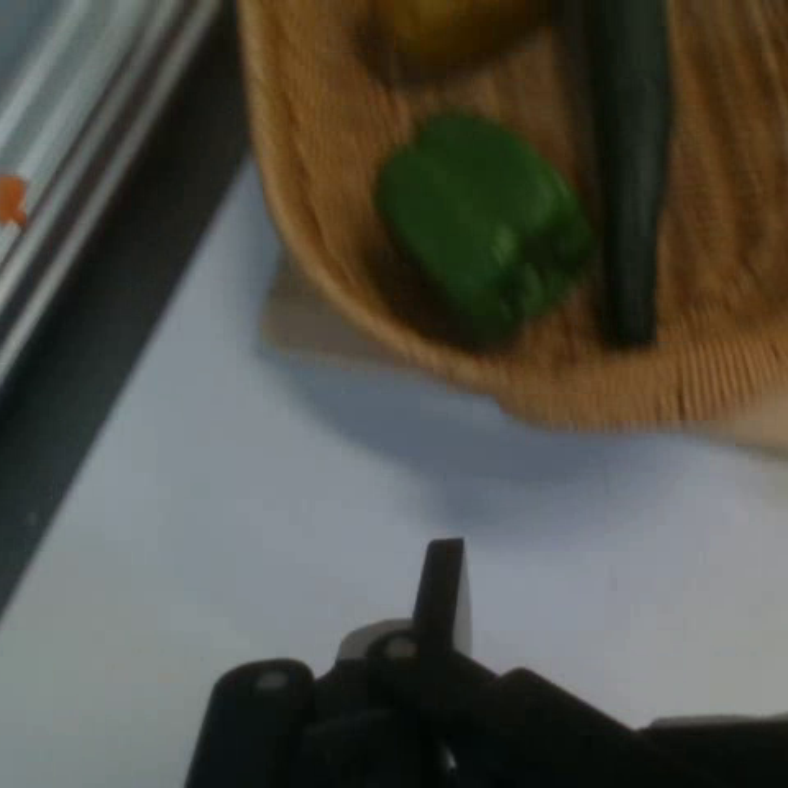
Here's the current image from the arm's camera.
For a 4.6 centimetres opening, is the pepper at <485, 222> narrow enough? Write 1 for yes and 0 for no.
0

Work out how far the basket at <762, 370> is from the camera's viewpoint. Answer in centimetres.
Approximately 34.6 centimetres.

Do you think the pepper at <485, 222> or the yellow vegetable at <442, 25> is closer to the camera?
The closer one is the pepper.

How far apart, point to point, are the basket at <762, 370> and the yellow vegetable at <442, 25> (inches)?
Roughly 8.2 inches.

